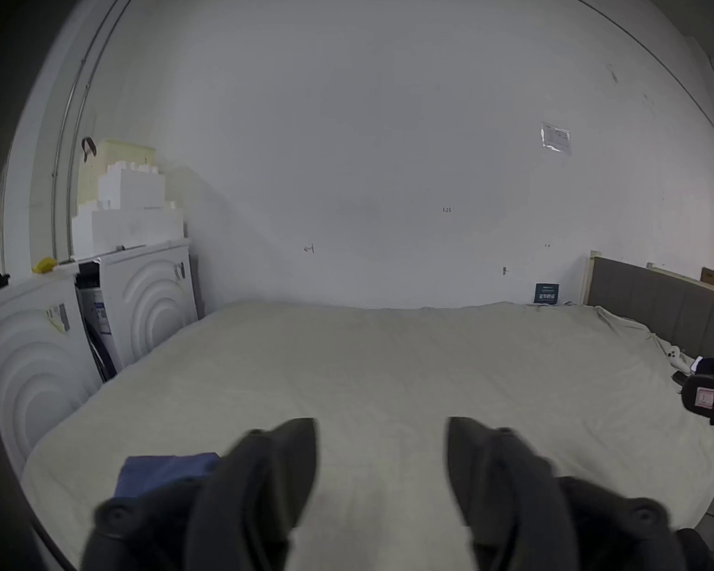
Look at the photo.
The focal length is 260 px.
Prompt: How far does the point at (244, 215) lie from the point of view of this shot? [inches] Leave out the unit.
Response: 47.1

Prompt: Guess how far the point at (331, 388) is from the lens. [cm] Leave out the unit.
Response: 56.1

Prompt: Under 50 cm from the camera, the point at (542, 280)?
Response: No.

